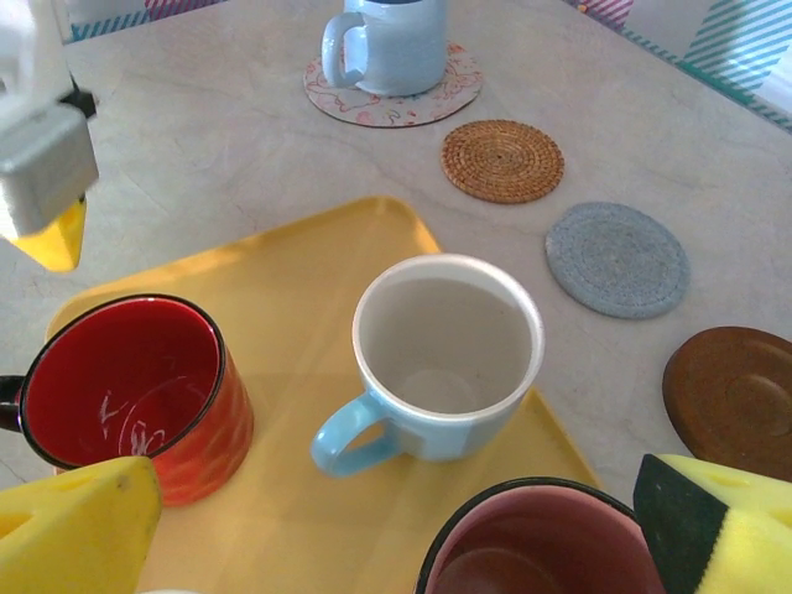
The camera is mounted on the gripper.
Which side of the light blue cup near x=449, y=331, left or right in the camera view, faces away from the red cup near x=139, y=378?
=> right
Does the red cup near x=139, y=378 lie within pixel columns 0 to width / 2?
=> yes
